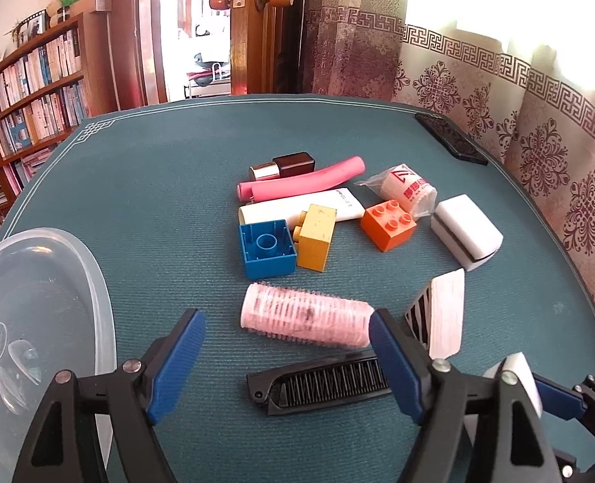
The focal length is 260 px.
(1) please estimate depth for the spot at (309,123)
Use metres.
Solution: It's about 0.338 metres away.
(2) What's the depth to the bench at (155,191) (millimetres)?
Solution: I'd estimate 216 millimetres.
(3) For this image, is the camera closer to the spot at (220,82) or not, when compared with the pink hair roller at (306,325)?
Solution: no
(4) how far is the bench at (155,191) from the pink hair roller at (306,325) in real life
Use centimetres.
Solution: 19.0 centimetres or so.
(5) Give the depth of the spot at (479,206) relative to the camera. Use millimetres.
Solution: 247 millimetres from the camera.
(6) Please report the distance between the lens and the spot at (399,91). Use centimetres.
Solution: It's 48.9 centimetres away.
